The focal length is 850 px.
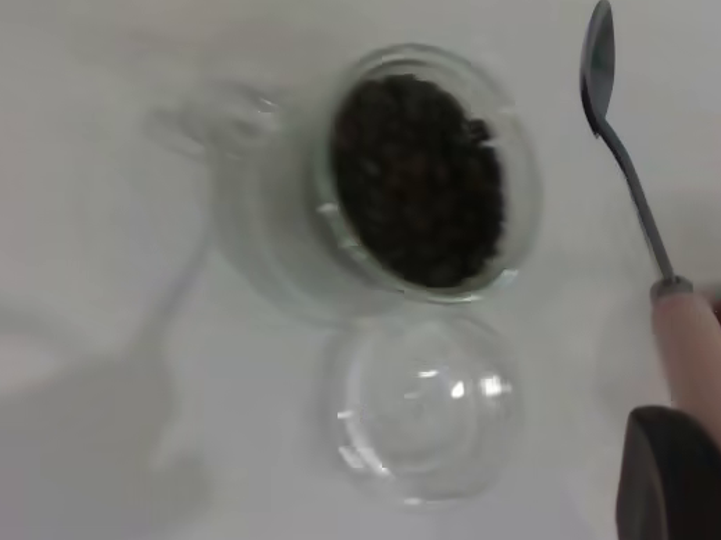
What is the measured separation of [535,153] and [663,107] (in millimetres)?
92

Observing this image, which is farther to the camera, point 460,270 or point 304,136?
point 304,136

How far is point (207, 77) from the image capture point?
34.0 centimetres

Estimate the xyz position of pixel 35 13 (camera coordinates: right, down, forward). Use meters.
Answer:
(-0.117, -0.093, 0.315)

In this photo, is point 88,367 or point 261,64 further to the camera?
point 261,64

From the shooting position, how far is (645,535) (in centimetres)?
11.2

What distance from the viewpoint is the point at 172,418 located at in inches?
12.43

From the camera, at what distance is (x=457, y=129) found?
11.75 inches

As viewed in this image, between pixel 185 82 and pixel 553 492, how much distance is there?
0.239 metres

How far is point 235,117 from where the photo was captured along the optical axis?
0.343 meters

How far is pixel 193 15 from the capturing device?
34.2 centimetres

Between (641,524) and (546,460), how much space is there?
280mm

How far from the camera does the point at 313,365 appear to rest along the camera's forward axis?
0.342m

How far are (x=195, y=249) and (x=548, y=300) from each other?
0.552ft

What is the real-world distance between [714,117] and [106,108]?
1.062 feet

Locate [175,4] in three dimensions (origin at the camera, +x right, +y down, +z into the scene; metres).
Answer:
(-0.072, -0.104, 0.339)

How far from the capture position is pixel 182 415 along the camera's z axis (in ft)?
1.041

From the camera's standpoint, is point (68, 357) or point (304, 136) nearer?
point (68, 357)

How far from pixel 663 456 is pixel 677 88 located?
15.42 inches

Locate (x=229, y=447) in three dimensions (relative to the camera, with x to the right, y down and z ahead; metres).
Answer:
(-0.049, 0.067, 0.323)

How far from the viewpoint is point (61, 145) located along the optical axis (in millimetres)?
312
